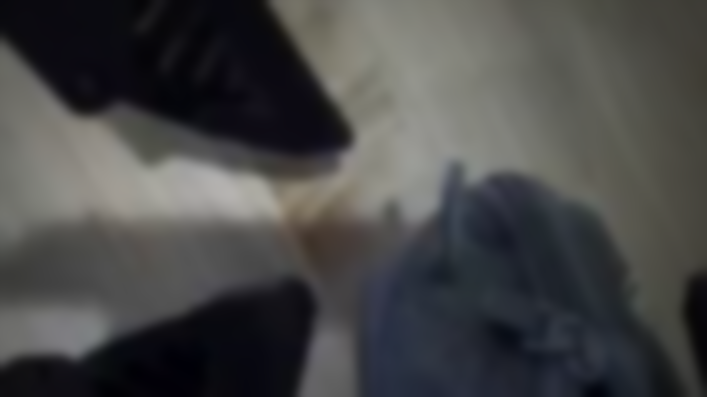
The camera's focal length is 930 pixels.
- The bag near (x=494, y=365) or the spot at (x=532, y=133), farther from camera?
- the spot at (x=532, y=133)
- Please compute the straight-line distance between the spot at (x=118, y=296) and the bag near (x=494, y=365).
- 0.115 m
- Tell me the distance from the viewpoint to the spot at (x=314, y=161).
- 0.279 m
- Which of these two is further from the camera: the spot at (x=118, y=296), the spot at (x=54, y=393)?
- the spot at (x=118, y=296)
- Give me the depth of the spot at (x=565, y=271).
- 0.206 m
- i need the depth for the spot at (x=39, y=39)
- 0.171 m
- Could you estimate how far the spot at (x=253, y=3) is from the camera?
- 0.192 m
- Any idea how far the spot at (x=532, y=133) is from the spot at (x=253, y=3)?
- 0.125 m
